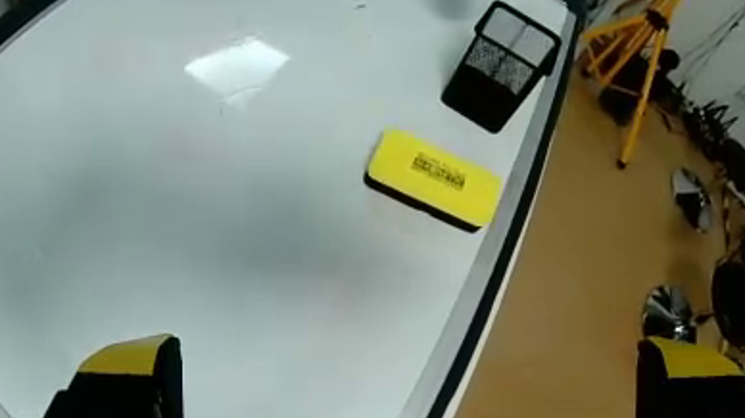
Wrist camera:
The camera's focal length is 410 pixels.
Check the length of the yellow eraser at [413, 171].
10.8 centimetres

